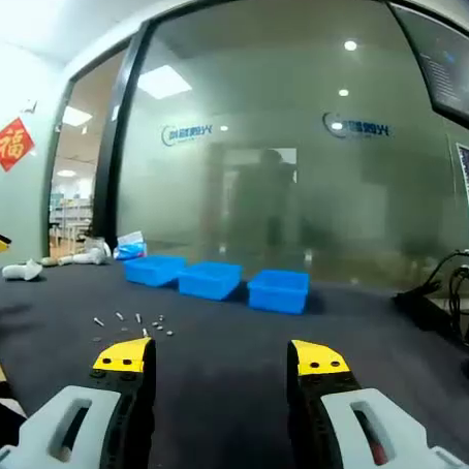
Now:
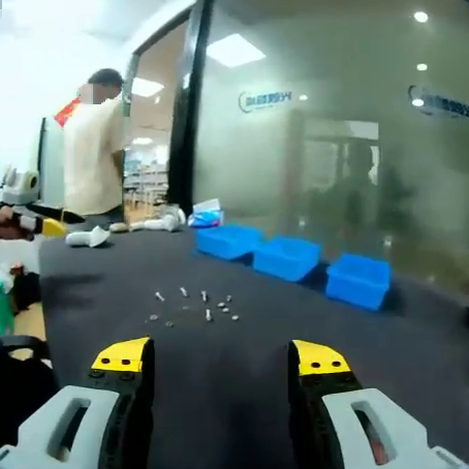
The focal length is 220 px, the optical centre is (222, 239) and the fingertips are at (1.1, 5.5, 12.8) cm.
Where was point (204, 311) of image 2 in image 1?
[141, 330]
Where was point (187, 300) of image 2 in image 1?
[124, 322]
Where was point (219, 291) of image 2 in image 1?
[151, 313]
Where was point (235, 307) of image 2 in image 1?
[168, 324]
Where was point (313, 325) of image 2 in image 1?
[244, 333]
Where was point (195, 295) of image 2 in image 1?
[131, 318]
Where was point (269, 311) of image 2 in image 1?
[200, 325]
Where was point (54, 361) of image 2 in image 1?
[13, 388]
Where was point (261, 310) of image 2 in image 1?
[194, 325]
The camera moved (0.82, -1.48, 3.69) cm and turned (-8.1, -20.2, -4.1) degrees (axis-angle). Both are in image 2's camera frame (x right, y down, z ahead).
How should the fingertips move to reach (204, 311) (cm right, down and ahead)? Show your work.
Match in image 1: (141, 330)
Lens distortion: too large to triangulate
Estimated depth ≈ 30.7 cm
Right of the camera ≈ -2.6 cm
Down from the camera ≈ 10.5 cm
Offset = (right, down, depth) - fingertips = (-2.6, 10.5, 30.7) - (1.1, 5.5, 12.8) = (-3.7, 5.0, 17.9) cm
Between the fingers? no
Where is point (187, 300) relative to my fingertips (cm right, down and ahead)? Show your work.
Match in image 1: (124, 322)
Lens distortion: too large to triangulate
Estimated depth ≈ 33.3 cm
Right of the camera ≈ -5.6 cm
Down from the camera ≈ 9.5 cm
Offset = (right, down, depth) - fingertips = (-5.6, 9.5, 33.3) - (1.1, 5.5, 12.8) = (-6.7, 4.0, 20.5) cm
Between the fingers? no
